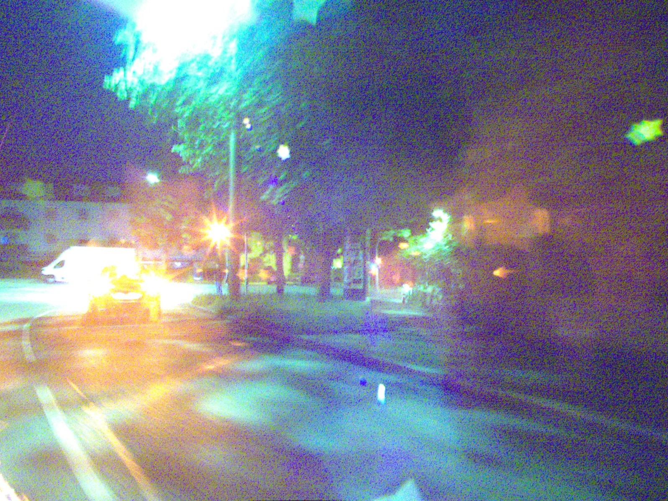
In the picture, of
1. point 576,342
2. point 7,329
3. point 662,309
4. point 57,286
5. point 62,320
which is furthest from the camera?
point 57,286

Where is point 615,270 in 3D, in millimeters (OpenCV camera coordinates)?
(5191, 359, 8159)

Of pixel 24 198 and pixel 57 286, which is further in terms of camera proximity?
pixel 24 198

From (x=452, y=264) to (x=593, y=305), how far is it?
6.16 m

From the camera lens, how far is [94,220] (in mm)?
44539

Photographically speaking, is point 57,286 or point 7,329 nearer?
point 7,329

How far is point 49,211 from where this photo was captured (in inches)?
1695

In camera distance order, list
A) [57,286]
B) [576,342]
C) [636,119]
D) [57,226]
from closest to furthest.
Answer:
[636,119] → [576,342] → [57,286] → [57,226]

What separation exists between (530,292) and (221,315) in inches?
316

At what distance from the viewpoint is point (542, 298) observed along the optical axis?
9405 mm

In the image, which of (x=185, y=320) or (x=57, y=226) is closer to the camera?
(x=185, y=320)

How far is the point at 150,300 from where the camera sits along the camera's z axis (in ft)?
32.7

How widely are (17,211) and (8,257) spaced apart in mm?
5047

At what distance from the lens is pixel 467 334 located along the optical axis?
40.8 ft

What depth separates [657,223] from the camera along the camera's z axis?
7662mm

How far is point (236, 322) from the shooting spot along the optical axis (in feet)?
34.1

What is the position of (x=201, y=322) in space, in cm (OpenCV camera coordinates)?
(-383, 201, 1176)

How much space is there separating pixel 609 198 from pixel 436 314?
497 inches

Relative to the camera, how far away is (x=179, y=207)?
114 ft

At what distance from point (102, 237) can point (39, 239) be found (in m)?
6.35

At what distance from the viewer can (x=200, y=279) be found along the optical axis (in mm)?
53195

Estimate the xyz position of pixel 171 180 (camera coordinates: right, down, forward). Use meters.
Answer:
(-13.69, -5.70, 34.04)

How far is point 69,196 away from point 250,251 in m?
29.7
